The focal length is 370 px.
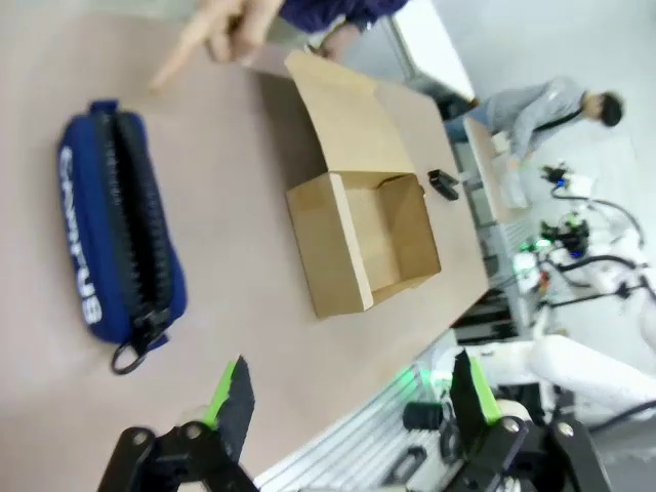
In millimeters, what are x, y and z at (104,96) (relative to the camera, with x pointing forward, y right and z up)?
(339, -251, 173)

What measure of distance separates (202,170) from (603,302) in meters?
3.513

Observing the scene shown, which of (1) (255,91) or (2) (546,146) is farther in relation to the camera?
(2) (546,146)

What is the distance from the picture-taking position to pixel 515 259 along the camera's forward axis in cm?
182.4

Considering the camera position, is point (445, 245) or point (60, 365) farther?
point (445, 245)

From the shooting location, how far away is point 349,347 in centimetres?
54.6

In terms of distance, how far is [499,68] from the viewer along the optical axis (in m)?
2.834

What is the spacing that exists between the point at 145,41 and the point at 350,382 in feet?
1.832

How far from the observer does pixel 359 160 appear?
51.0 centimetres

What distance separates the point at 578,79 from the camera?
240.0 cm

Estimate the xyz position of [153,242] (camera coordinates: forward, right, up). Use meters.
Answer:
(0.264, -0.134, 0.007)

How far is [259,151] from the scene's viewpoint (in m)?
0.497

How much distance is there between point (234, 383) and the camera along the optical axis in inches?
4.72

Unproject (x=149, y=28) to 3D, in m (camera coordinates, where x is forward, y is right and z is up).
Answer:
(0.390, -0.237, 0.296)

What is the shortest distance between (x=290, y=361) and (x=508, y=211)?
1.840 metres

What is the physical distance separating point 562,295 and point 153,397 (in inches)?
103.53

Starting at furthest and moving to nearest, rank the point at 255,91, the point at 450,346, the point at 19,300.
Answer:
the point at 450,346, the point at 255,91, the point at 19,300

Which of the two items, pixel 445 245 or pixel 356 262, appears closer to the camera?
pixel 356 262

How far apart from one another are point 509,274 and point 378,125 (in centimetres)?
148.5

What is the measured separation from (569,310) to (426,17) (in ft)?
9.455

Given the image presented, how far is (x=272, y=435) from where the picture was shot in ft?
1.370

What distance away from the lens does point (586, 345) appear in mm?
2848

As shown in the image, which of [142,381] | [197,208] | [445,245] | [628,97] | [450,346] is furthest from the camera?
[628,97]
